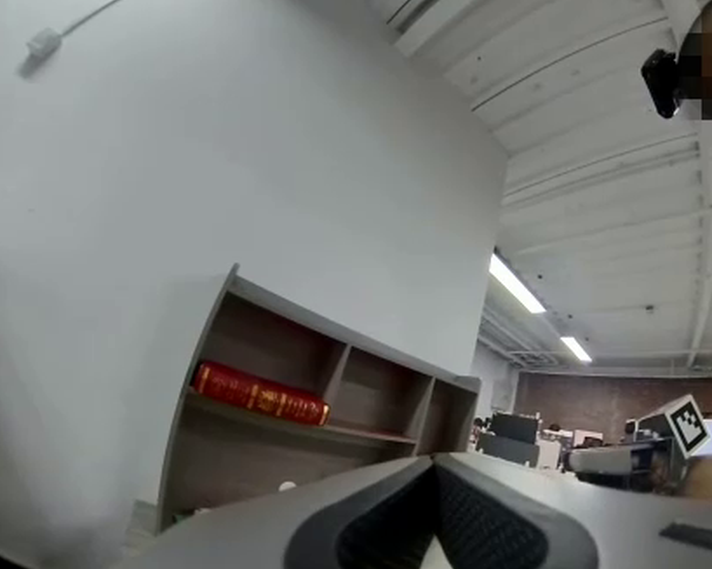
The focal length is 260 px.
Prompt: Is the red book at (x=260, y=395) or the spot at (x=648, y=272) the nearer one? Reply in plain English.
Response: Should be the red book at (x=260, y=395).

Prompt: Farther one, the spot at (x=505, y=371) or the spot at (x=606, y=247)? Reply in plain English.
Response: The more distant is the spot at (x=505, y=371).

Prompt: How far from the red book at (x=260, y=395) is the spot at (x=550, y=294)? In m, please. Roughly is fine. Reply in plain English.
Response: Looks like 3.3 m.

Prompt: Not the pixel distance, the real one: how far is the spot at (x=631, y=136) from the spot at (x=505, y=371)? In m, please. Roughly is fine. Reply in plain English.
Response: My estimate is 4.4 m.

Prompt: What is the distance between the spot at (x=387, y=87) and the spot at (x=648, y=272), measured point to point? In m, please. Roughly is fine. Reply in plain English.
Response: They're about 2.7 m apart.

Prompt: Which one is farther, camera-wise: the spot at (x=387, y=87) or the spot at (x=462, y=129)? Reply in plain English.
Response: The spot at (x=462, y=129), by depth.

